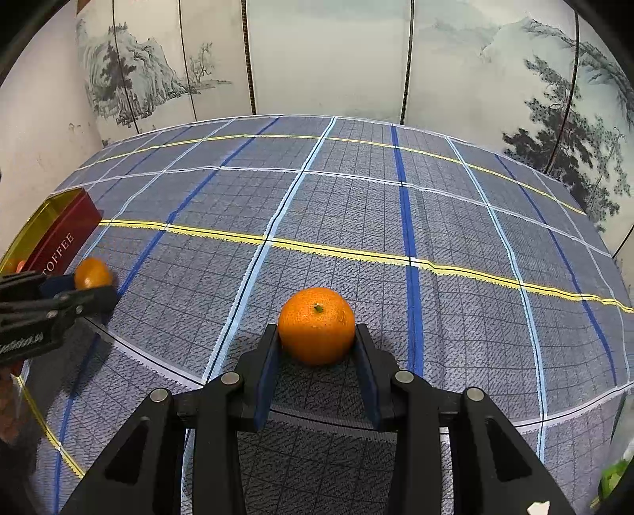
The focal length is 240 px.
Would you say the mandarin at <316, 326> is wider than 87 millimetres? no
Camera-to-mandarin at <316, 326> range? around 102 millimetres
